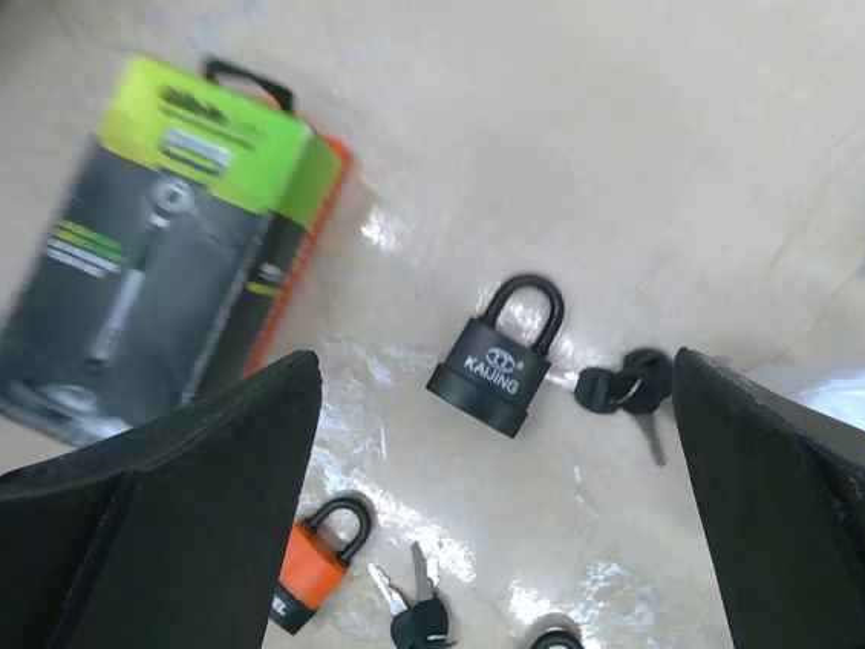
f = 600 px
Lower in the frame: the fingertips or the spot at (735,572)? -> the spot at (735,572)
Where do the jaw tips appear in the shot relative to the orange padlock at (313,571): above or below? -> above
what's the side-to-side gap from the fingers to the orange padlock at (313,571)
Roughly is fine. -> 0.10m left
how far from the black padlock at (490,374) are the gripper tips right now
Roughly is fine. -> 0.18m
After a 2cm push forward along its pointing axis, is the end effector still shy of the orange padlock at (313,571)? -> no
